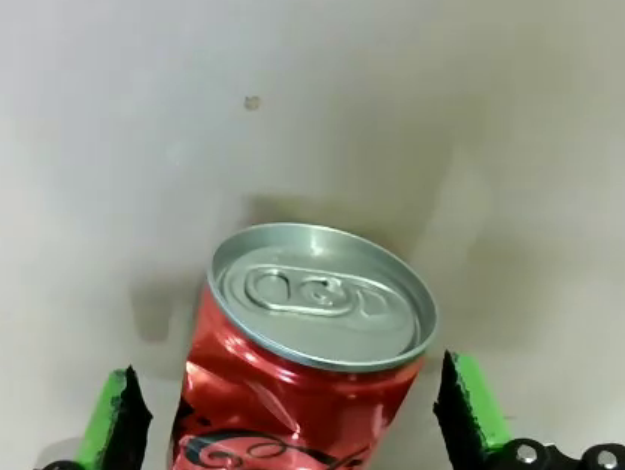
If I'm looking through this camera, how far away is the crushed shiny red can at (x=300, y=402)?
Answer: 107mm.
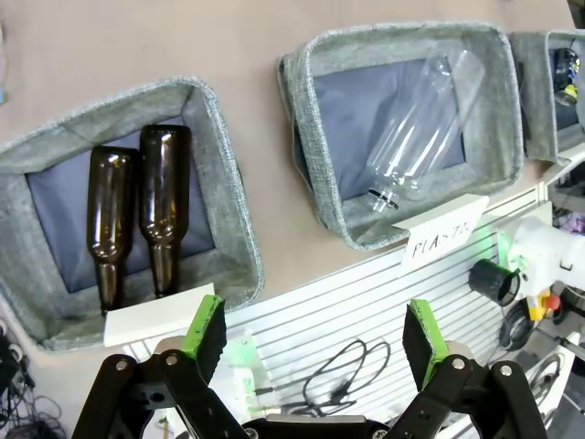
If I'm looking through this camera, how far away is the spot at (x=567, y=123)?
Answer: 482mm.
